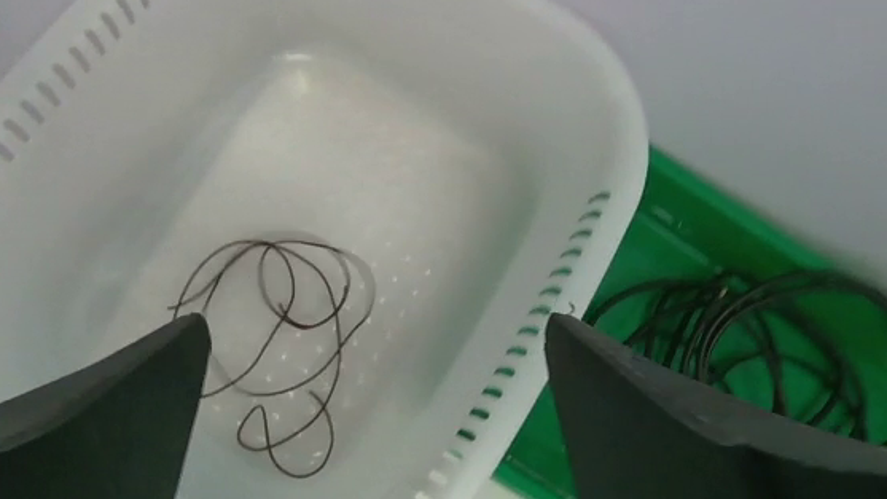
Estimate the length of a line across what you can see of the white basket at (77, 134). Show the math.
Physical size ≈ 29.7 cm
Opposite edges: (24, 56), (529, 407)
Size in the image = √((529 − 24)² + (407 − 56)²) = 615 px
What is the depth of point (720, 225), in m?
0.435
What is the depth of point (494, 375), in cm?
30.8
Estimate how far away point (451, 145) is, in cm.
47.3
